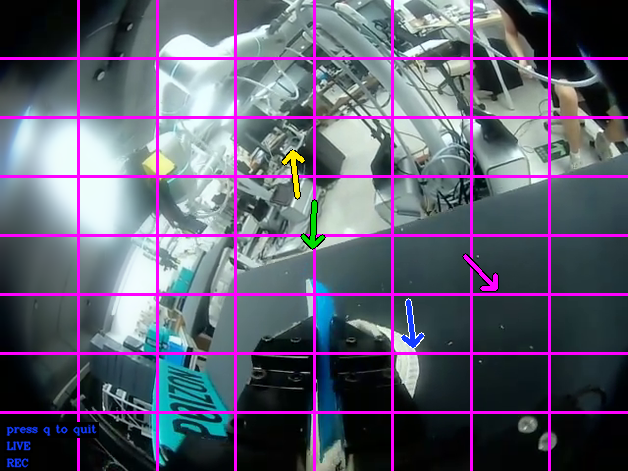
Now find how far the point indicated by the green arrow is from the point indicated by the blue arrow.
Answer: Around 1.63 m.
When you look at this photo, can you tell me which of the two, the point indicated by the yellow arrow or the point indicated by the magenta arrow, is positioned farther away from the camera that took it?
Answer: The point indicated by the yellow arrow.
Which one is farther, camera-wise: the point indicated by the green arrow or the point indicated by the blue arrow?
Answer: The point indicated by the green arrow.
